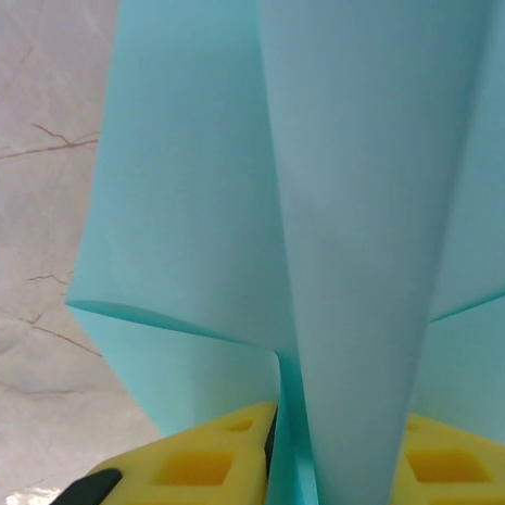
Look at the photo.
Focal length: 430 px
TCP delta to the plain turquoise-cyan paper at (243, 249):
0.015m left, 0.038m up and 0.008m forward
